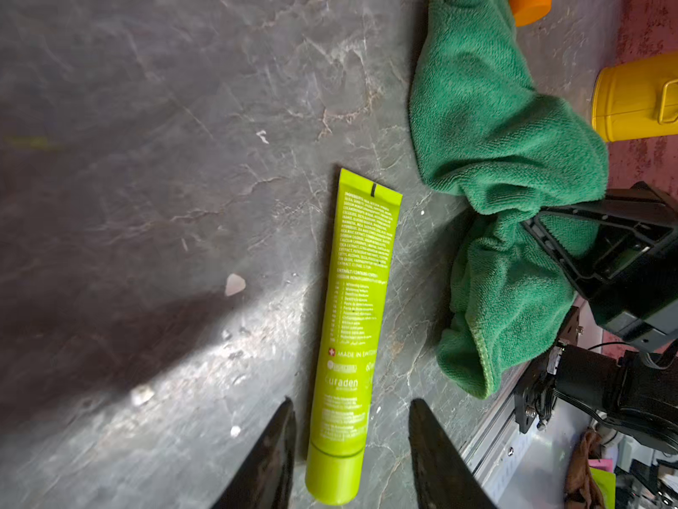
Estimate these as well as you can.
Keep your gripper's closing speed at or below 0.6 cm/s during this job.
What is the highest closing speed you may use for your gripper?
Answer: Your gripper may close at no more than 0.6 cm/s.
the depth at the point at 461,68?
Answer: 15.3 cm
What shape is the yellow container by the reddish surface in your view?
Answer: Roughly cylindrical
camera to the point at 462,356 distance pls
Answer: 19.1 cm
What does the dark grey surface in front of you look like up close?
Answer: It is worn and scuffed, with crack-like lines and pale chipped spots.
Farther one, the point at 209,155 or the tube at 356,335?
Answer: The tube at 356,335
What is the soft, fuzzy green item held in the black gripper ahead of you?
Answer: A cloth
